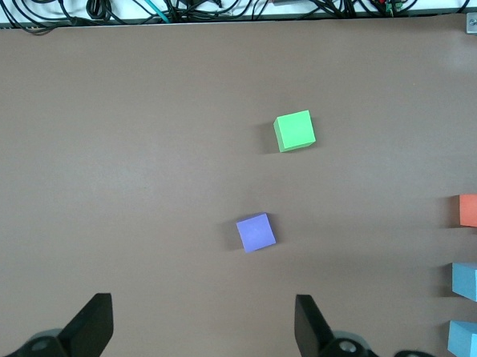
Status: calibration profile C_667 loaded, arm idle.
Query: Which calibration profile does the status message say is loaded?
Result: The loaded calibration profile is C_667.
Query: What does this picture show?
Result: It shows several coloured blocks on a plain grey-brown surface, with dark gripper parts at the bottom and a tangle of cables along the top.
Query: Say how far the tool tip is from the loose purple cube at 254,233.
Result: Looks like 0.427 m.
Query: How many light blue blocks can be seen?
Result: There are two light blue blocks.
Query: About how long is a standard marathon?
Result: A standard marathon is about 42.2 kilometres long.
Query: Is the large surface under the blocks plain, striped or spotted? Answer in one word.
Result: Plain
